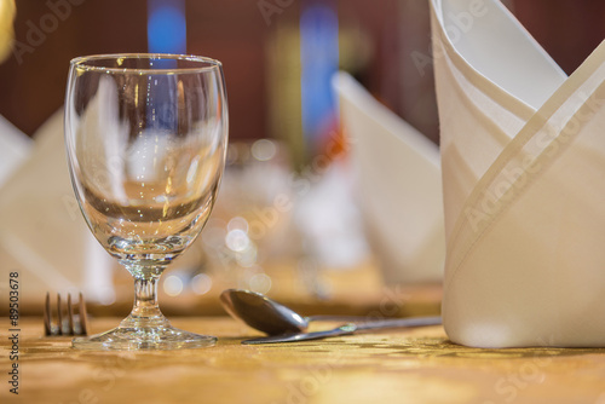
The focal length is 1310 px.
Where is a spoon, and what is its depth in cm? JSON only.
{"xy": [281, 313], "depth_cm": 68.5}
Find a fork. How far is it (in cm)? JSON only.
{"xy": [63, 321], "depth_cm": 70.4}
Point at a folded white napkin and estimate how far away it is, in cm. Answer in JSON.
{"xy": [396, 186], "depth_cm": 113.0}
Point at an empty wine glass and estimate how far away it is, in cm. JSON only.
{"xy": [145, 171], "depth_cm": 62.4}
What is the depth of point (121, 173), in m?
0.624
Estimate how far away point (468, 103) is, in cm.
62.2
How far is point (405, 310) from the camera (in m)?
0.908
